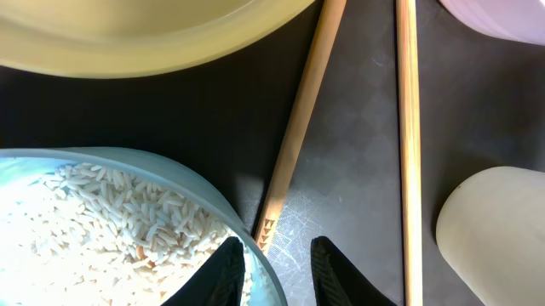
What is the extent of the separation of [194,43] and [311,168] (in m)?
0.07

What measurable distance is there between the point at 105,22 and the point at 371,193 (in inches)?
4.79

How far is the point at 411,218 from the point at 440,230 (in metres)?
0.02

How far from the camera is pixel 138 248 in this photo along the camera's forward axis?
99 mm

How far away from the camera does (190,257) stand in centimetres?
10.3

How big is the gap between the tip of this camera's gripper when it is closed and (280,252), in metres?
0.03

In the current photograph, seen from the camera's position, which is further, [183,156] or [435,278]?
[435,278]

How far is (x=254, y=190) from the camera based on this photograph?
4.57 inches

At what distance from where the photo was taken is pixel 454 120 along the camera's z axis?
122 millimetres

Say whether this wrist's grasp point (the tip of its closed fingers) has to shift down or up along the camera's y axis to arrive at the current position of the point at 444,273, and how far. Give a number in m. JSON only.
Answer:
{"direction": "down", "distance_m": 0.031}

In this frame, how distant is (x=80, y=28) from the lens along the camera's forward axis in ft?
0.29

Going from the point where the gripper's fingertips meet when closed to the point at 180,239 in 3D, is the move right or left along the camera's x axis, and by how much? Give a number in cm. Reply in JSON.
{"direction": "left", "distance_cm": 3.3}

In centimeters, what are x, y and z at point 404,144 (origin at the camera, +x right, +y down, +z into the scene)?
(5.6, -0.4, 11.9)

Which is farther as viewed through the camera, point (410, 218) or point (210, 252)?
point (410, 218)

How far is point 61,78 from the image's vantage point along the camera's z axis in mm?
93

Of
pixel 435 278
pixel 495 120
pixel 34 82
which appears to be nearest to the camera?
pixel 34 82

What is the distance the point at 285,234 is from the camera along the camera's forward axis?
12.4 centimetres

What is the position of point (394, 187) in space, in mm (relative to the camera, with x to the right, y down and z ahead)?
(55, 16, 127)

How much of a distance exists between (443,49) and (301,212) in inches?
3.55

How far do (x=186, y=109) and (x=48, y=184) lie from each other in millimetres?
52

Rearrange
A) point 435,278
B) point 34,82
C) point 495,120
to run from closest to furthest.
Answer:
point 34,82
point 495,120
point 435,278

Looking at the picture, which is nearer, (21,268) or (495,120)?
(21,268)

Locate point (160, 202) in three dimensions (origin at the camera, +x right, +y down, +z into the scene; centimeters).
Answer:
(-4.1, 1.8, 9.9)

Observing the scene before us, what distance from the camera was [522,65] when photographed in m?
0.12

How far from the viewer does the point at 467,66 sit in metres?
0.12

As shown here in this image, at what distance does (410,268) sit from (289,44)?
0.12 metres

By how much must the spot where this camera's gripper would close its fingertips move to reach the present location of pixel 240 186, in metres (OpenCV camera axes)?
(-0.013, -0.020, 0.019)
